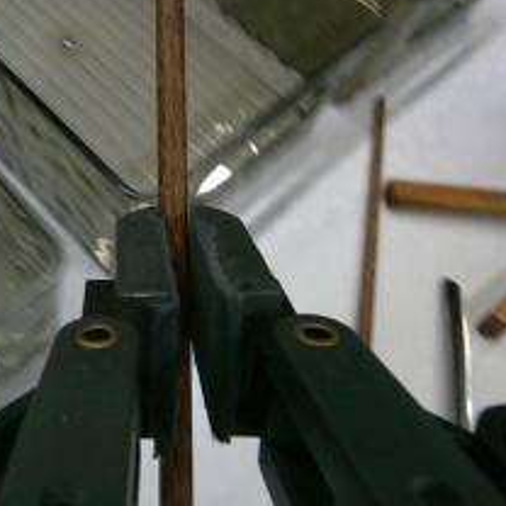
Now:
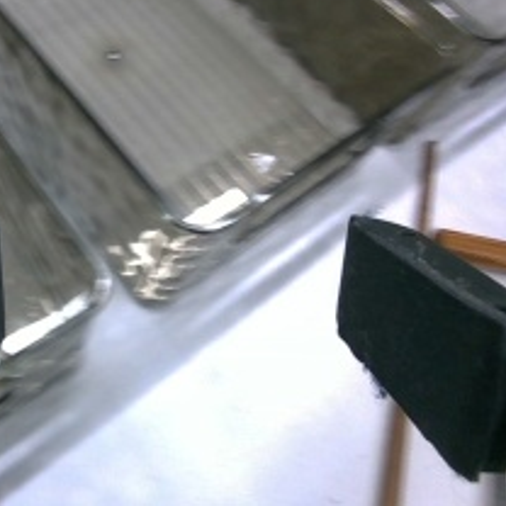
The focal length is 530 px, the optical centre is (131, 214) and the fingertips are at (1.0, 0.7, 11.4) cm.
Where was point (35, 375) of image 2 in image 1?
[10, 350]
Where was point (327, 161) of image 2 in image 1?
[266, 122]
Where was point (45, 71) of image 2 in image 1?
out of view
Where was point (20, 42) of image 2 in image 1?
out of view
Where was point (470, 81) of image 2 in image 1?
[409, 35]
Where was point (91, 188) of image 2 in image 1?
[51, 171]
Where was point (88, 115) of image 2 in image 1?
[40, 103]
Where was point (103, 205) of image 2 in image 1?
[64, 185]
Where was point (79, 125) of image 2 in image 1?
[32, 113]
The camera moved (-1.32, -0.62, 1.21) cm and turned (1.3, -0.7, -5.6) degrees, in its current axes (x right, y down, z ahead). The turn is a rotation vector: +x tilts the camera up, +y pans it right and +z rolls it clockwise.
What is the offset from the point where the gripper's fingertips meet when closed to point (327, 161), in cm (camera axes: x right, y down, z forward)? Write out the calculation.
Same point in image 1: (266, 122)
Lens distortion: small
Corrected for the turn = (266, 122) rotated by (-1.3, 0.7, 5.6) degrees = (280, 148)
Disparity in x = 280 - 327 = -47 px
Pixels from centre = 280 - 131 = 149 px
Depth = (focal length · move right - pixels from centre · move ahead) / disparity = (530 · (-1.32) - 149 · 1.21) / (-47) = (-699.6 - 180.29) / (-47) = -879.89 / (-47) = 18.7 cm
Right of the camera = (x - centre x) · depth / focal length = (327 - 131) · 18.7 / 530 = 6.9 cm
Down from the camera = (y - centre y) · depth / focal length = (161 - 214) · 18.7 / 530 = -1.9 cm
From the fingertips = (right, down, depth) - fingertips = (6.9, -1.9, 18.7) - (1.0, 0.7, 11.4) = (5.9, -2.6, 7.3) cm
Between the fingers? no
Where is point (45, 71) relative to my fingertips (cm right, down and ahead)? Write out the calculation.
Same point in image 1: out of view, so can't triangulate
Depth by eye ≈ 18.4 cm
Right of the camera = (x - centre x) · depth / focal length = (45 - 131) · 18.4 / 530 = -3.0 cm
Down from the camera = (y - centre y) · depth / focal length = (71 - 214) · 18.4 / 530 = -5.0 cm
From the fingertips = (right, down, depth) - fingertips = (-3.0, -5.0, 18.4) - (1.0, 0.7, 11.4) = (-4.0, -5.7, 7.0) cm
Between the fingers? no
